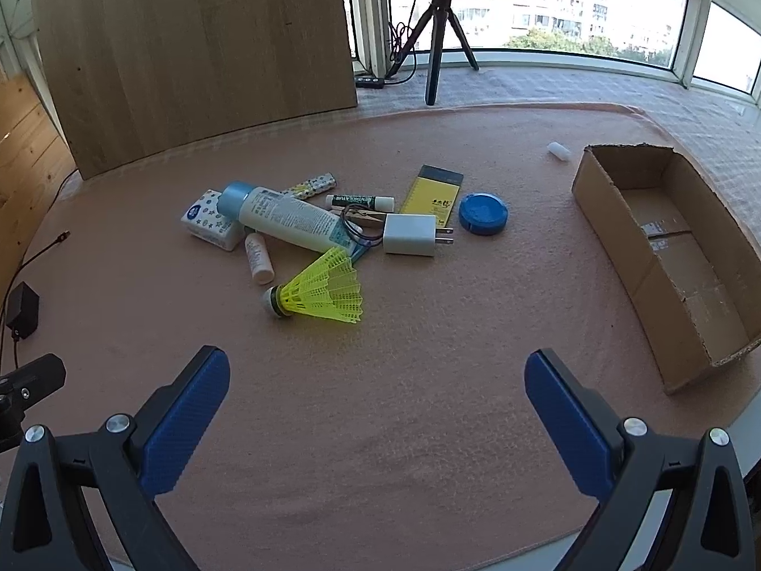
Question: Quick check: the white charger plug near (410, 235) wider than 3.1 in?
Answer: no

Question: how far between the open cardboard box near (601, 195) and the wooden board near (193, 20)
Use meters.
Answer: Somewhere around 0.573 m.

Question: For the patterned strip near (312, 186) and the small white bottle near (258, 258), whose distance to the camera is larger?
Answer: The patterned strip is more distant.

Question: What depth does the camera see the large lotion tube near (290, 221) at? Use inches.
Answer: Approximately 12.3 in.

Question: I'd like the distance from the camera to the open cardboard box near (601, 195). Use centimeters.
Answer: Its depth is about 29.3 cm.

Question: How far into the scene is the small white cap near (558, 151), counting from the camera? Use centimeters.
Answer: That's 39.6 cm.

